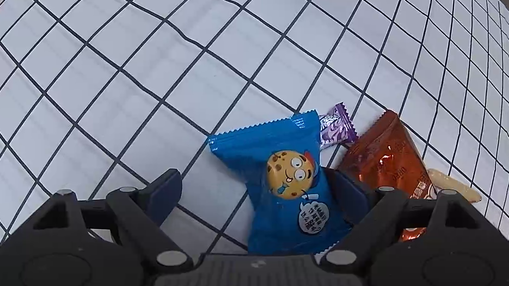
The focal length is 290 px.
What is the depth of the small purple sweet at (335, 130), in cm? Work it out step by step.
True size ≈ 2.4 cm
Edges: (330, 109), (339, 143)
Size in pixels = √((339 - 330)² + (143 - 109)²) = 35 px
Distance = focal length · true size / size in pixels = 290 · 2.4 / 35 = 19.9 cm
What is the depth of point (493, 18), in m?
0.32
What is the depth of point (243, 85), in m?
0.19
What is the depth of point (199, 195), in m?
0.16
